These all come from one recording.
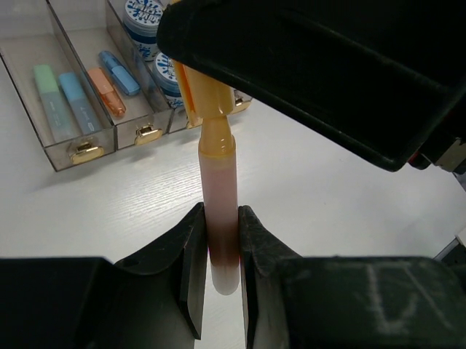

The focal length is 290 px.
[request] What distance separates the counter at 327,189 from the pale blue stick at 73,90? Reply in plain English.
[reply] A string stretched from the counter at 327,189 to the pale blue stick at 73,90 would measure 0.422 meters.
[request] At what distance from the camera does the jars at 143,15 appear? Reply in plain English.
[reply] Along the camera's viewing axis, the jars at 143,15 are 0.414 meters out.
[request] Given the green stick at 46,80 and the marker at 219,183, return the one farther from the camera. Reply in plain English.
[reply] Of the green stick at 46,80 and the marker at 219,183, the one farther from the camera is the green stick.
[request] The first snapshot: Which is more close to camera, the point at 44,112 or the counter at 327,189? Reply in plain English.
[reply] Checking the point at 44,112 against the counter at 327,189, the one with less depth is the point at 44,112.
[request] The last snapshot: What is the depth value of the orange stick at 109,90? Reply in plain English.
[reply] The depth of the orange stick at 109,90 is 0.410 meters.
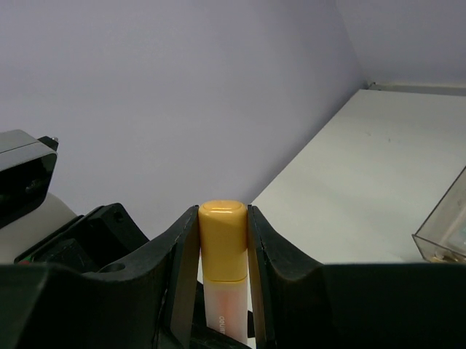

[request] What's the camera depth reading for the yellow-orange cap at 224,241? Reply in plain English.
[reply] From the viewpoint of this photo, the yellow-orange cap at 224,241 is 0.135 meters away.
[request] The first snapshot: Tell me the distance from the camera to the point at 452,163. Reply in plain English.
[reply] The point at 452,163 sits 0.083 meters from the camera.
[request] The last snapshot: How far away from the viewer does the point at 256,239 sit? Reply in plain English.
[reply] The range from the camera to the point at 256,239 is 0.099 meters.
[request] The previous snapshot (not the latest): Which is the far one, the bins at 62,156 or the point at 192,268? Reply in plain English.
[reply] Between the bins at 62,156 and the point at 192,268, the greater distance from the camera belongs to the bins at 62,156.
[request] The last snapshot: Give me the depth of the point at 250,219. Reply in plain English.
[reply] The image puts the point at 250,219 at a depth of 0.123 meters.
